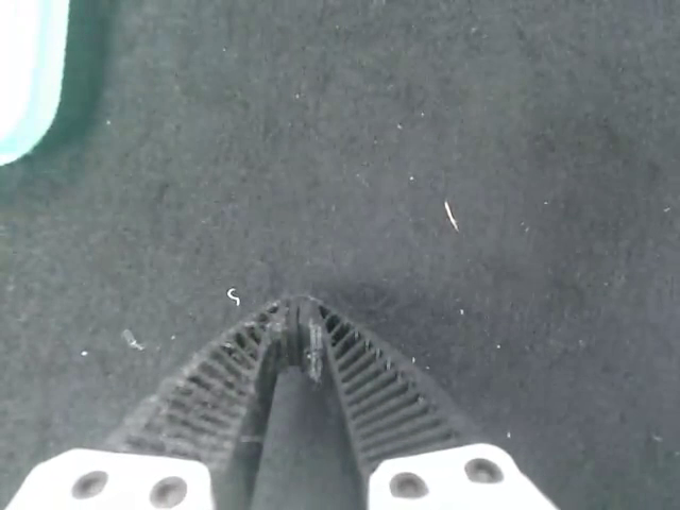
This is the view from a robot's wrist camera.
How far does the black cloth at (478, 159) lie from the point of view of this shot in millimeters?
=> 152 millimetres
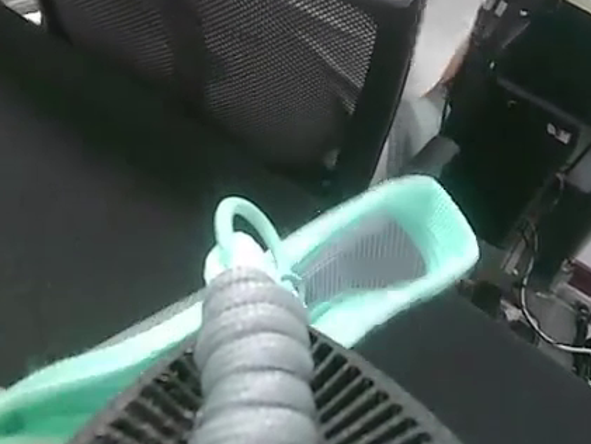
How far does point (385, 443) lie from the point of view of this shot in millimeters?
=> 94 millimetres
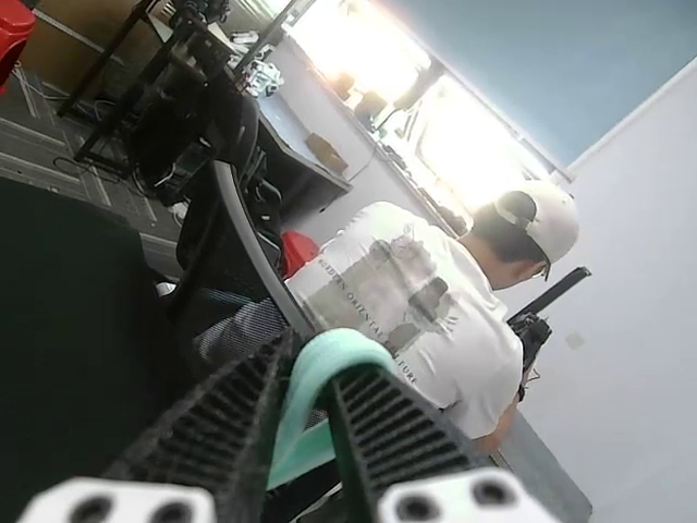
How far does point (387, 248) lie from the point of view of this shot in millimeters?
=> 792 millimetres
